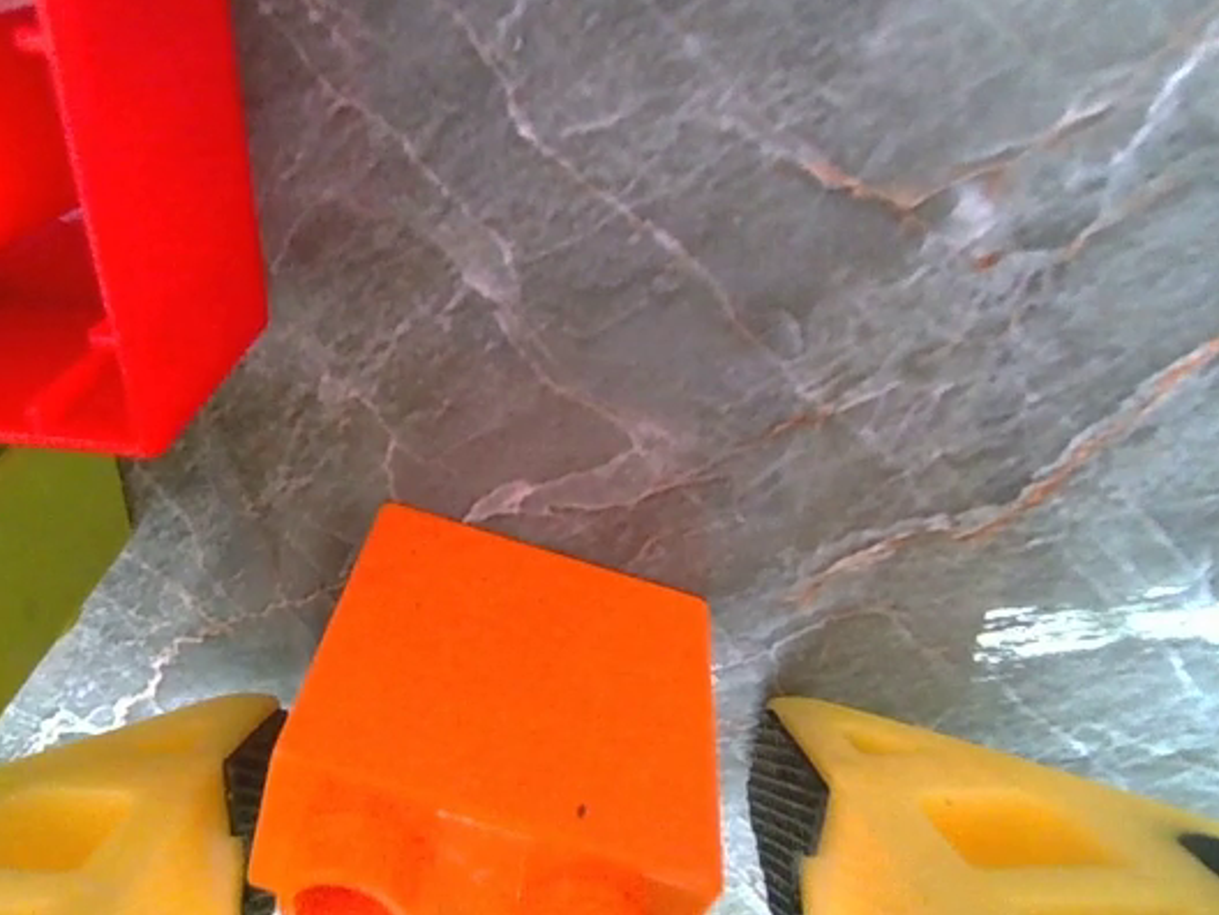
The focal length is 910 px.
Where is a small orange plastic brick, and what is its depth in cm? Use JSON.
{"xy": [495, 777], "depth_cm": 6.6}
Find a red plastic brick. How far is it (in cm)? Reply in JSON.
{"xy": [33, 192], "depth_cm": 5.3}
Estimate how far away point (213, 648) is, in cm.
9.6
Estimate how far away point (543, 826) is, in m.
0.06
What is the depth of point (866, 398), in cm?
7.1
